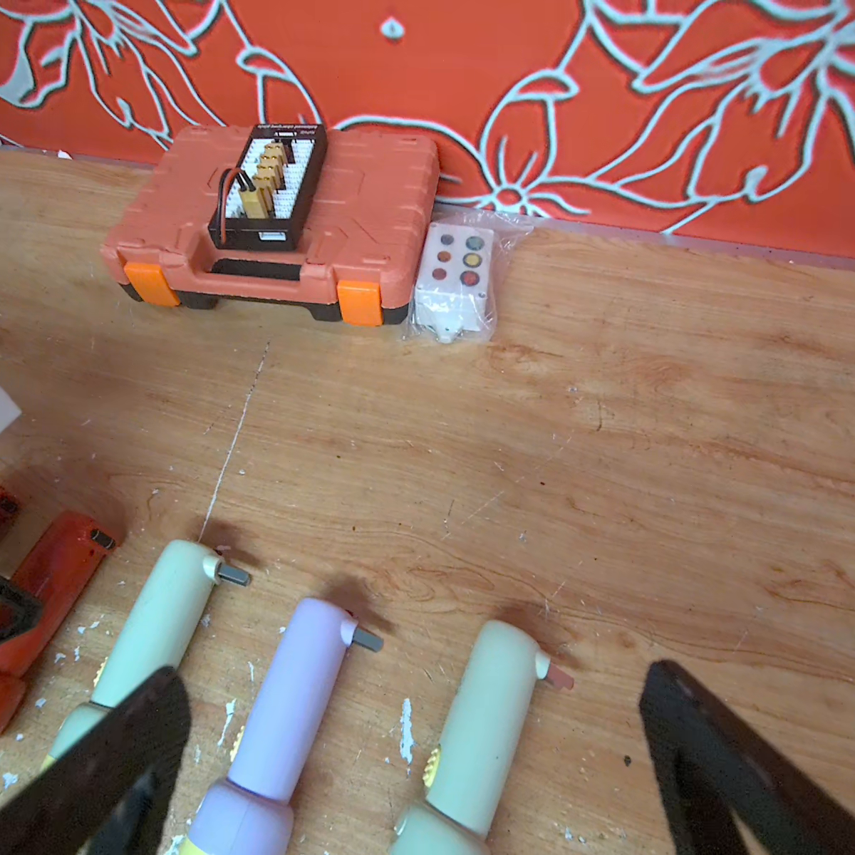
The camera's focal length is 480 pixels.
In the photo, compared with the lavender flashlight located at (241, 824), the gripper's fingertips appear higher.
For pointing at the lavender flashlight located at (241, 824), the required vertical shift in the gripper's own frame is down.
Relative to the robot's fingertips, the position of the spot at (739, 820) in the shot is lower.
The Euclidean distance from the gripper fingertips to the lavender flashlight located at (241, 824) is 0.19 m.
